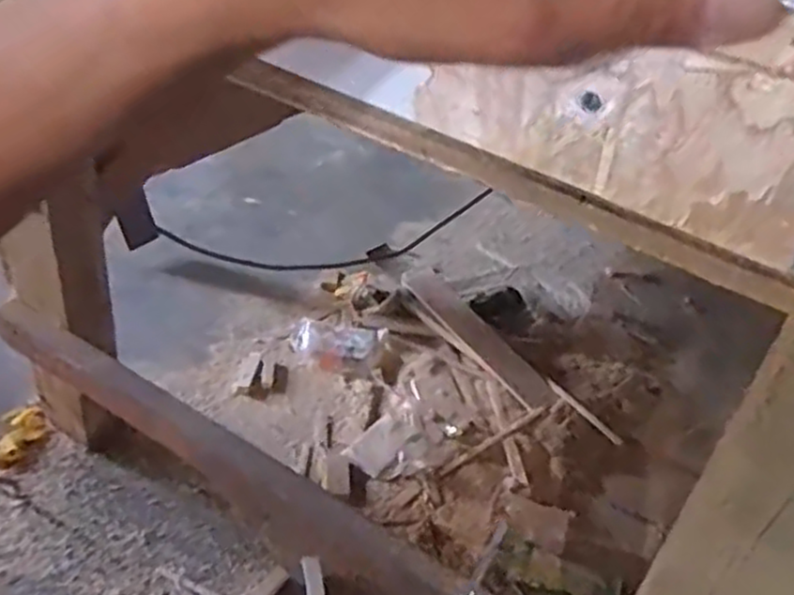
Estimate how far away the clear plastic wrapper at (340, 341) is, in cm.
139.6
